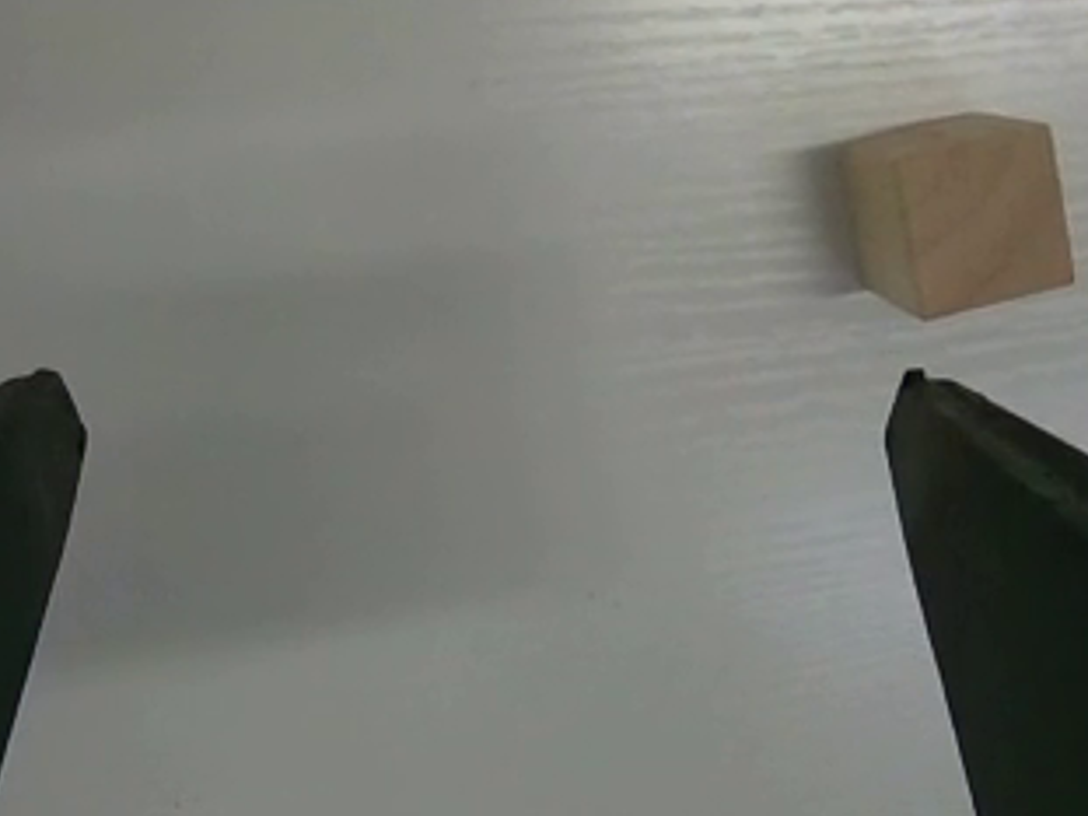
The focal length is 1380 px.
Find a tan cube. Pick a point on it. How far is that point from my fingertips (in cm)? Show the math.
Where the fingertips would meet: pixel (475, 407), depth ≈ 14.9 cm
Tan cube: pixel (956, 197), depth ≈ 24.0 cm
Forward = object depth - fingertip depth = 24.0 - 14.9 = 9.1 cm
Right of the fingertips ≈ 8.0 cm
Down from the fingertips ≈ -2.5 cm
Distance = sqrt(forward^2 + right^2 + down^2) = sqrt(9.1^2 + 8.0^2 + (-2.5)^2) = 12.4 cm
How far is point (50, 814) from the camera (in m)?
0.269
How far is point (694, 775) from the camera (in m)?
0.283
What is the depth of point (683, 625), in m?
0.278
